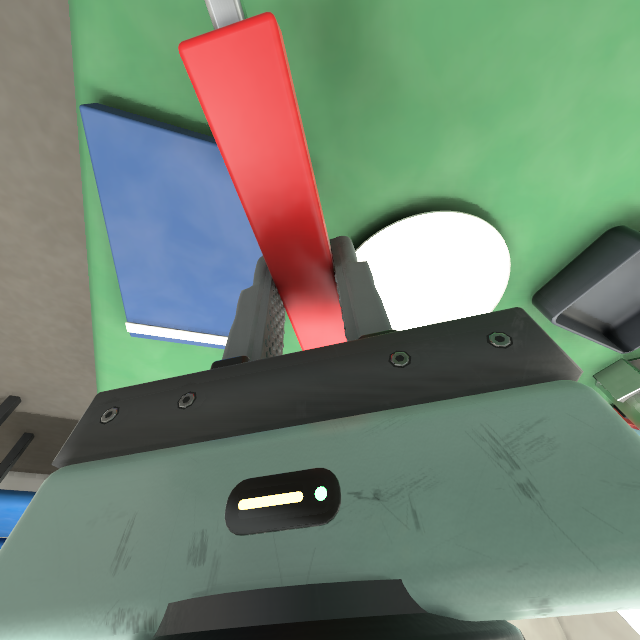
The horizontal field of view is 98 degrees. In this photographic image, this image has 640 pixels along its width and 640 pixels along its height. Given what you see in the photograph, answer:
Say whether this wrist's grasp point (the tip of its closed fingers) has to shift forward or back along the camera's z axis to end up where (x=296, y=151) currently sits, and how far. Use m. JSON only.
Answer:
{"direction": "back", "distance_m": 0.058}

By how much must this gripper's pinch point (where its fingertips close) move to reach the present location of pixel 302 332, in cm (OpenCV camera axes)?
(-0.2, 3.8, -0.4)

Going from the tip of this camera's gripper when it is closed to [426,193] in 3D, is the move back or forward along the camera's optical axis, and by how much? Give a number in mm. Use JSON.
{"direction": "forward", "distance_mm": 59}

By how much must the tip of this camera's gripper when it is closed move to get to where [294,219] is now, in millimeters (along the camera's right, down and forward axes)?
(-3, -7, -43)

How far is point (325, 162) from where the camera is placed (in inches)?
7.53

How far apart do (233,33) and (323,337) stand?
116 millimetres

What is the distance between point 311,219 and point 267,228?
1.7cm

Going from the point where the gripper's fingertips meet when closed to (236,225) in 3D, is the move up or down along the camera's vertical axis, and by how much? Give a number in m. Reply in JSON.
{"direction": "up", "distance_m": 0.036}

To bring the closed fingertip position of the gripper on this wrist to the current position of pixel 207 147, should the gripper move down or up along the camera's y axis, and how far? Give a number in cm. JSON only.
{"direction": "up", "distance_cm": 7.2}

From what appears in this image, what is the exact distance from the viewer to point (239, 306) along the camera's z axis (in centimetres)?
11.4

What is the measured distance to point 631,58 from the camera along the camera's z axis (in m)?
0.17

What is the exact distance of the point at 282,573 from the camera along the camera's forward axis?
0.04 metres

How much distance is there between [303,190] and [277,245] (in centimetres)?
2.4

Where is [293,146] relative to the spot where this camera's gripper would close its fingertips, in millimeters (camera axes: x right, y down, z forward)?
(-2, -25, -59)

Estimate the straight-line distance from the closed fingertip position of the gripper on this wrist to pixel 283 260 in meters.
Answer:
0.03

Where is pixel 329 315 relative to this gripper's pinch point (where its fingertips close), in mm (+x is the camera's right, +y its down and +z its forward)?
(12, 29, -11)

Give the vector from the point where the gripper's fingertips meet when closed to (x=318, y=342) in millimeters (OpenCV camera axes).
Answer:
(6, 44, 2)

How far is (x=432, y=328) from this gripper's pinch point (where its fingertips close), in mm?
97

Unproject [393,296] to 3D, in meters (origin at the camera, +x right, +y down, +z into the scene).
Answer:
(0.070, -0.022, 0.264)

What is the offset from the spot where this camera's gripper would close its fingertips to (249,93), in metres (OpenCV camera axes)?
(-0.014, -0.035, -0.068)
